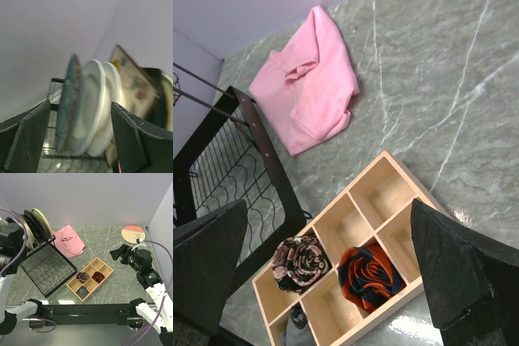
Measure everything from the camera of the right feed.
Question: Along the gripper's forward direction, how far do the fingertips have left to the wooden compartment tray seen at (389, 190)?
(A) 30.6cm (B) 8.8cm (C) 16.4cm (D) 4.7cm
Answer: C

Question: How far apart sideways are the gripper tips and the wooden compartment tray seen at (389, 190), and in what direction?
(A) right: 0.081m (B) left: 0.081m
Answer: A

